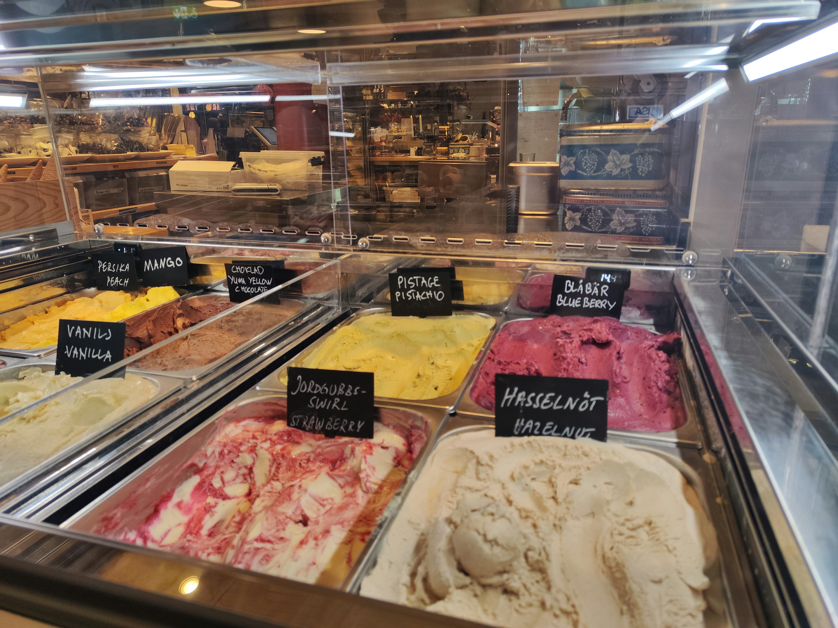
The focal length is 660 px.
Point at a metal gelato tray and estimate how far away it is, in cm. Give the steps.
Pixel: (201, 435)
Endpoints: (60, 526), (446, 418)
Apparent span = √((446 - 60)² + (526 - 418)²) = 401 px
Actual span ≈ 27.0 cm
Distance = focal length · actual span / apparent span = 660 · 27.0 / 401 = 44.4 cm
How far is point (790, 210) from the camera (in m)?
0.66
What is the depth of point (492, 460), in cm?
41.7
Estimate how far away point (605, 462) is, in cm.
40.5
